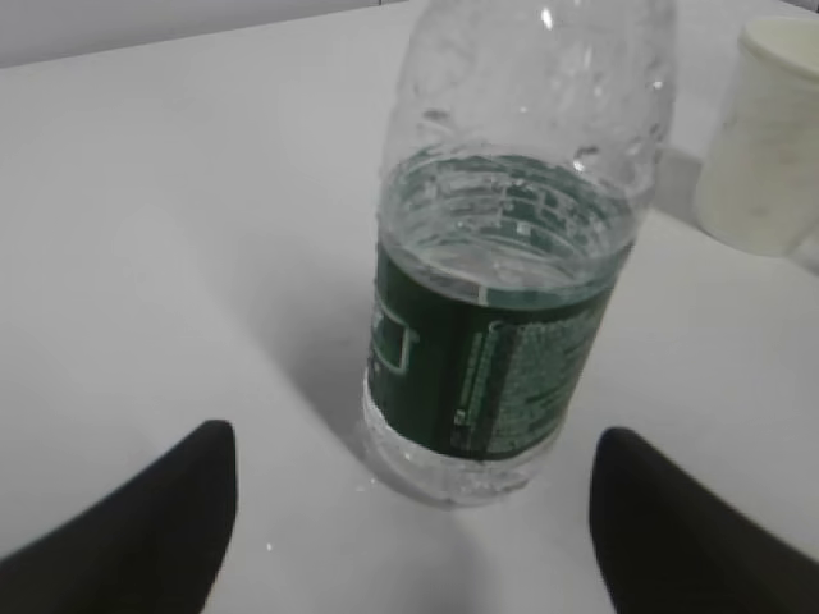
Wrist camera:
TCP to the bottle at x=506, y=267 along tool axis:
2.1 cm.
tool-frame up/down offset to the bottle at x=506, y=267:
Up 3.0 cm.
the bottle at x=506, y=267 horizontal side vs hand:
Right.
